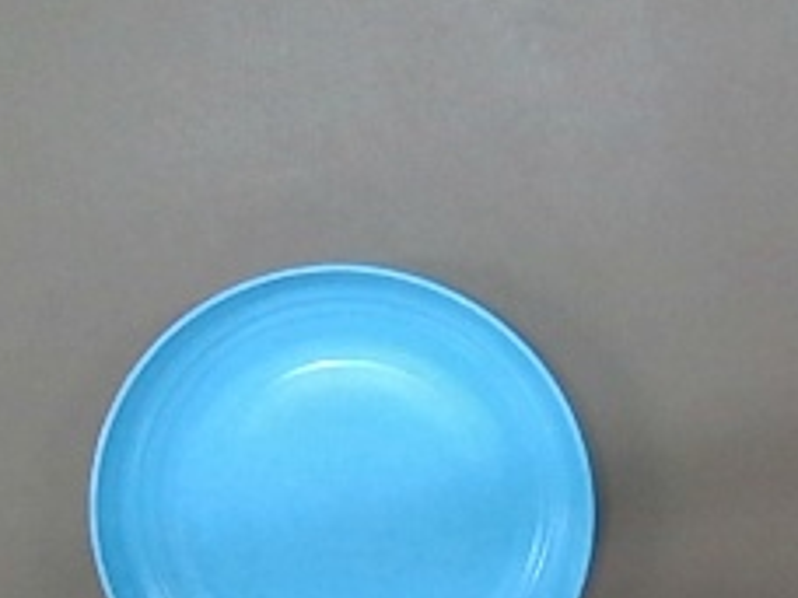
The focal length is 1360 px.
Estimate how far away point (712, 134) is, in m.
0.543
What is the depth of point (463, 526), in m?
0.550
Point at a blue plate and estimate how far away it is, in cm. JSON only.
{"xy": [344, 494], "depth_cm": 54.9}
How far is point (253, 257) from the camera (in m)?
0.545
